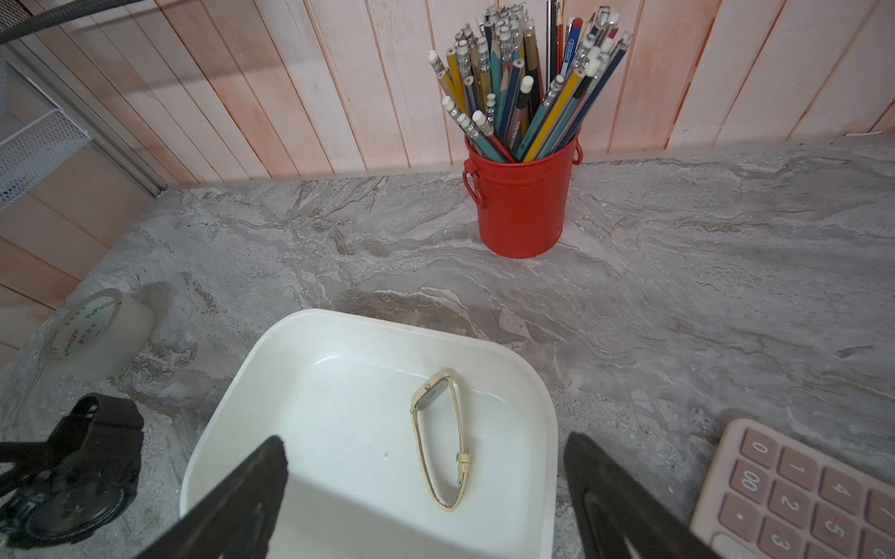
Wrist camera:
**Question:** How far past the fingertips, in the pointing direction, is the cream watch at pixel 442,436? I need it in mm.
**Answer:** ~113 mm

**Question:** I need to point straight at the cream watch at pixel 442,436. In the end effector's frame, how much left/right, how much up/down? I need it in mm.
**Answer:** right 9 mm, then down 137 mm

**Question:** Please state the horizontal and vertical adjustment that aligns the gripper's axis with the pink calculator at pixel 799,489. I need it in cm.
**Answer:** right 22 cm, then down 10 cm

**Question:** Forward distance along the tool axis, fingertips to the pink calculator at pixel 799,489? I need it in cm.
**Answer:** ~5 cm

